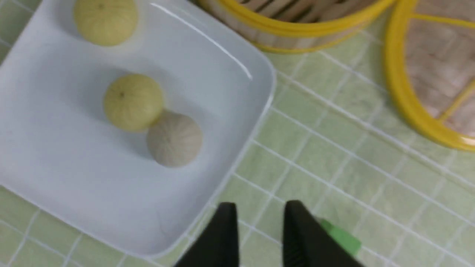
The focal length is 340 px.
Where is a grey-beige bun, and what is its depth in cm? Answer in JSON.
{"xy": [174, 139], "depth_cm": 30.8}
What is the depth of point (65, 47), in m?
0.350
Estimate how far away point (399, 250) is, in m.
0.352
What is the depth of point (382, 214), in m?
0.352
